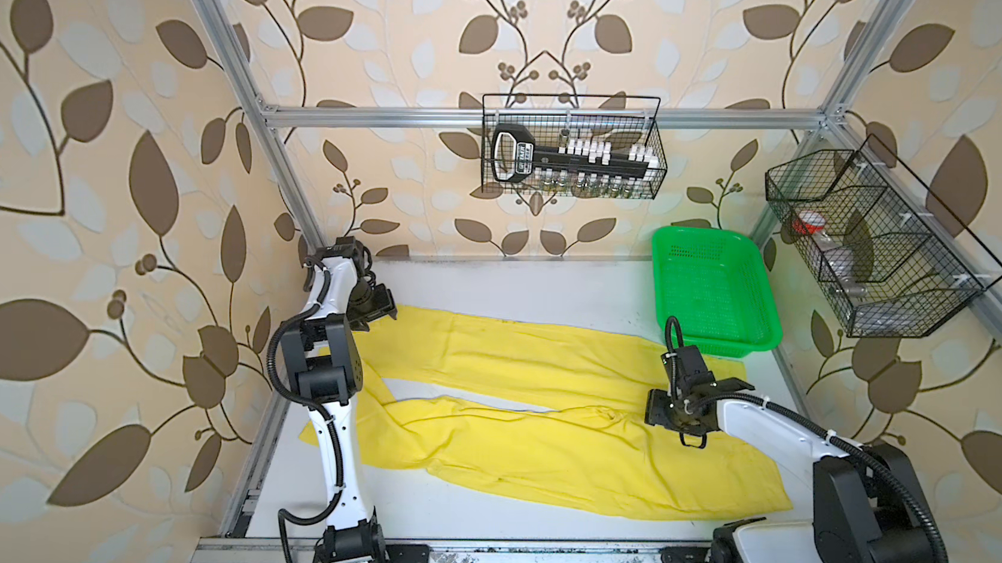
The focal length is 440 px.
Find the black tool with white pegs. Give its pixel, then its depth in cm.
(515, 157), 86.1 cm
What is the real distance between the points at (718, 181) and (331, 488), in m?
1.055
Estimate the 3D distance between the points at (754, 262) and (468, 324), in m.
0.743
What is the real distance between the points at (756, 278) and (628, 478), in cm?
59.4
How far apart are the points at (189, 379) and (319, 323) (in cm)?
30.1
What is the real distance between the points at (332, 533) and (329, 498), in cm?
5.5
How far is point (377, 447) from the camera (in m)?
0.897
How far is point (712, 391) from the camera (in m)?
0.651
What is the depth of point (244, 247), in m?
0.919
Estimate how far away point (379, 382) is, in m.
0.989
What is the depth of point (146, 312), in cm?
66.9
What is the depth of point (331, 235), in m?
1.206
